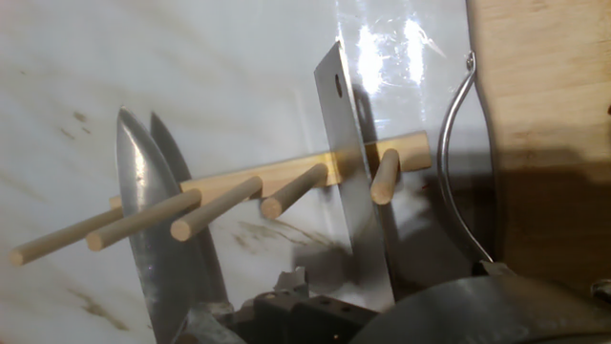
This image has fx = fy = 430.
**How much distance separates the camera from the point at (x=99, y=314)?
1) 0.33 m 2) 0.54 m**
1

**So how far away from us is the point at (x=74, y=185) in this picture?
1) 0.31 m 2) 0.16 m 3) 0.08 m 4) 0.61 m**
1

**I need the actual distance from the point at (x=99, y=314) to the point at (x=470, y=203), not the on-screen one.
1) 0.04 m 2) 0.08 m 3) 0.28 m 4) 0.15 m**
3

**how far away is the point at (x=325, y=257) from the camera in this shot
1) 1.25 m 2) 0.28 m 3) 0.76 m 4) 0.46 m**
2

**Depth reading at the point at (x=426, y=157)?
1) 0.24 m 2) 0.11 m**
1

